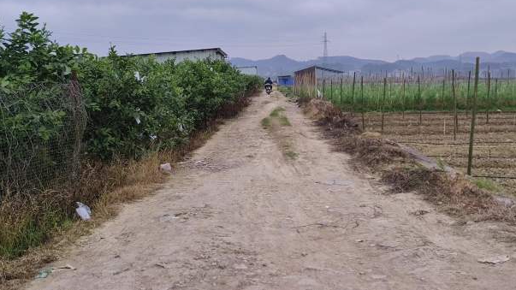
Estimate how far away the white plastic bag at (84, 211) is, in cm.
537.1
